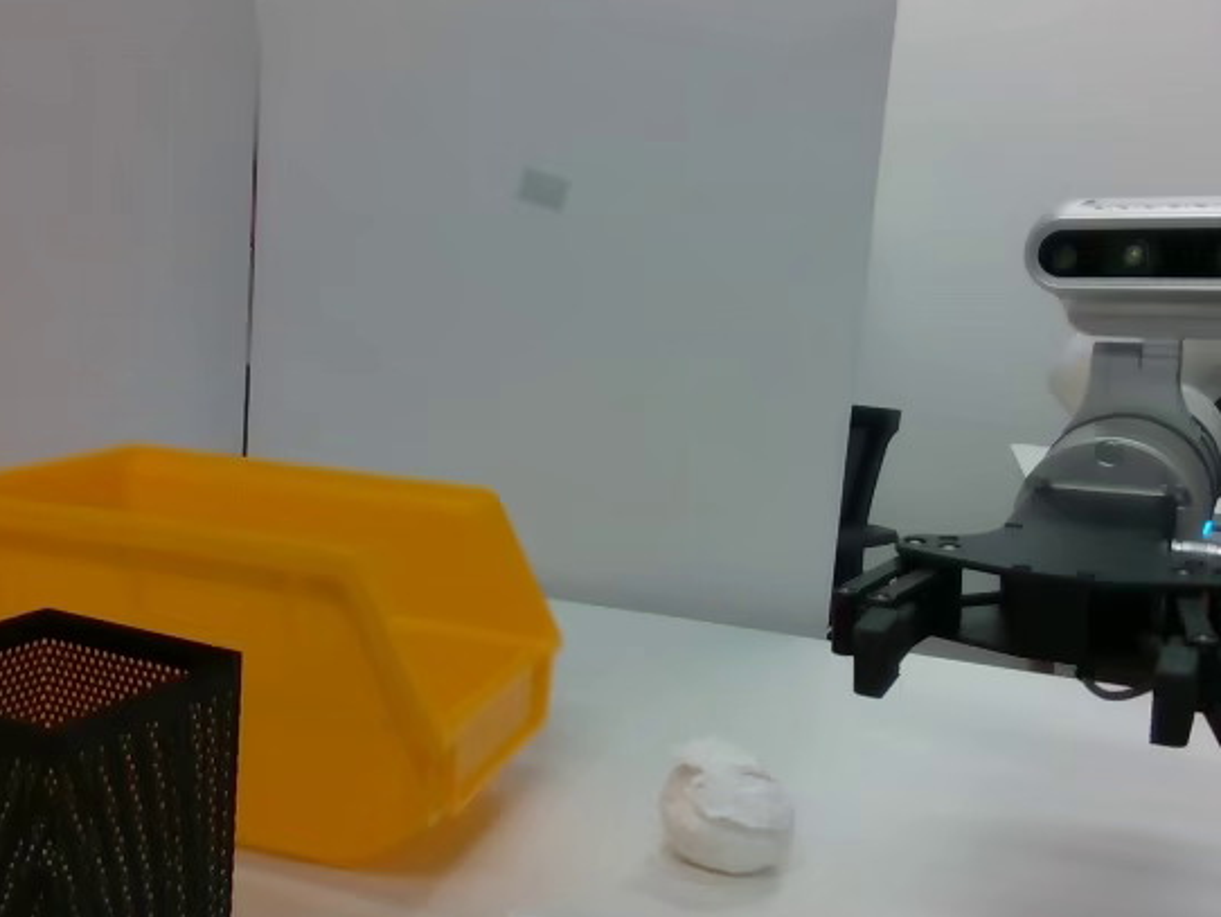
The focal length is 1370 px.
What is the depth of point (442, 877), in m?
0.490
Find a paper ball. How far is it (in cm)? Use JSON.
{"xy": [724, 805], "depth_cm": 51.5}
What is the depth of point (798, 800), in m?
0.583
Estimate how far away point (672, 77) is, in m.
0.840
